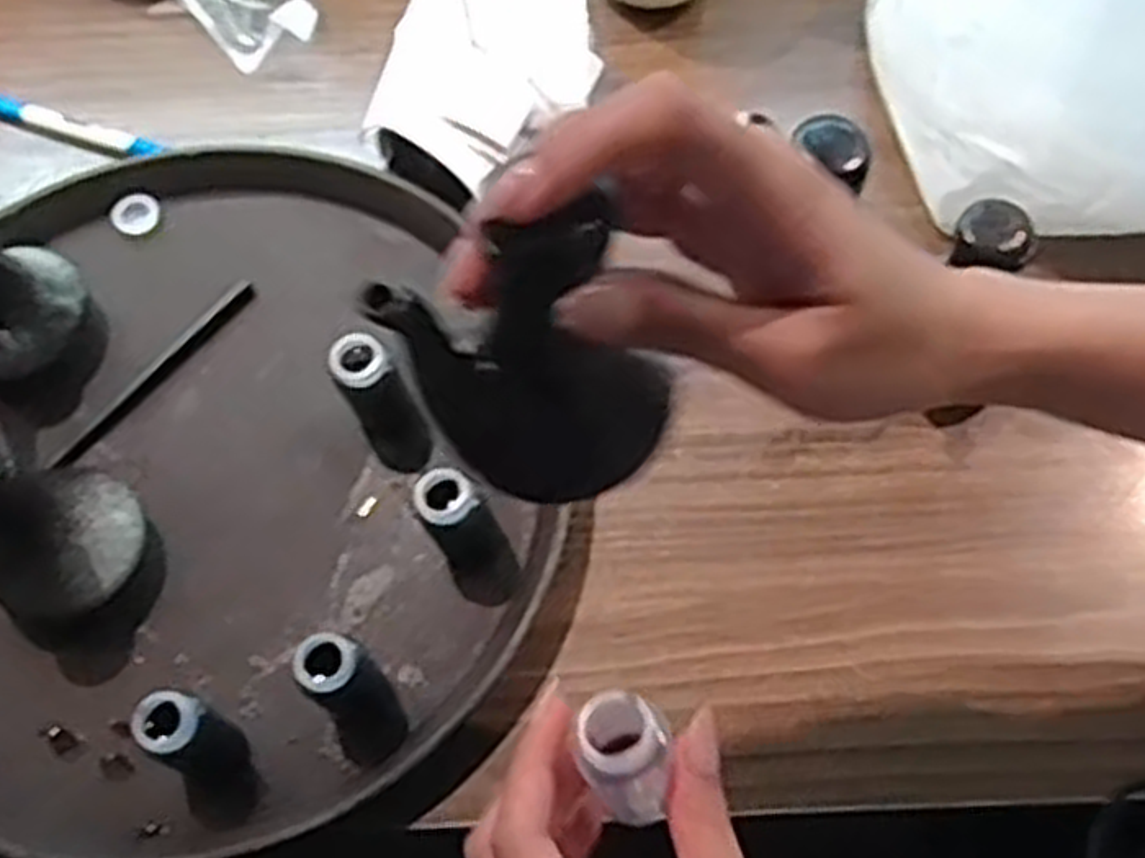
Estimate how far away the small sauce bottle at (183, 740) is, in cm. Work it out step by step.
Edges: (138, 704), (251, 775)
Actual size ≈ 5.4 cm
Size in pixels = √((251 − 138)² + (775 − 704)²) = 133 px
Focal length ≈ 1200 px
Distance from the camera = focal length × actual size ÷ size in pixels = 1200 × 5.4 ÷ 133 = 48.7 cm
